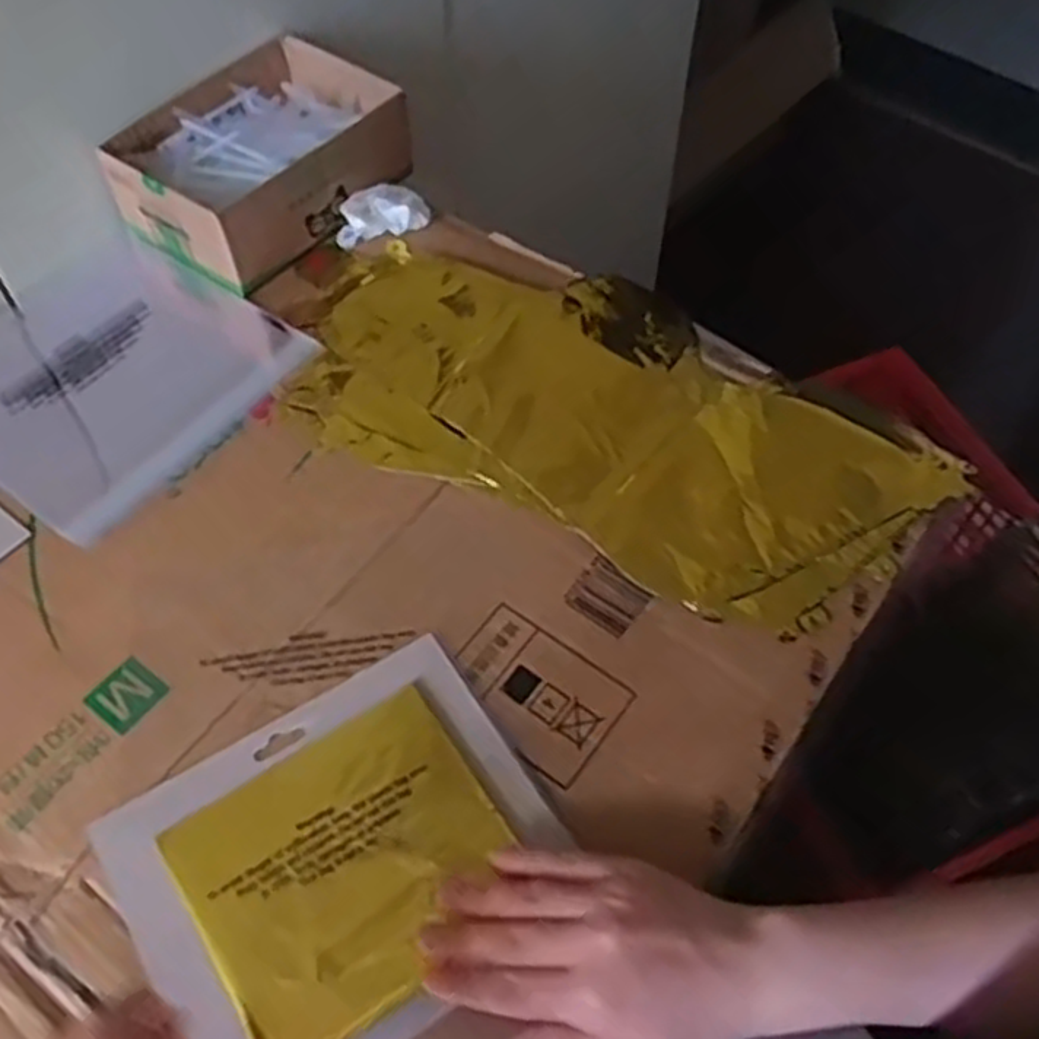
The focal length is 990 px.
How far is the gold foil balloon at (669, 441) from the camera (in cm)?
62.6
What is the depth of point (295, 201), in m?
0.683
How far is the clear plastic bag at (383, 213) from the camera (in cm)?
72.0
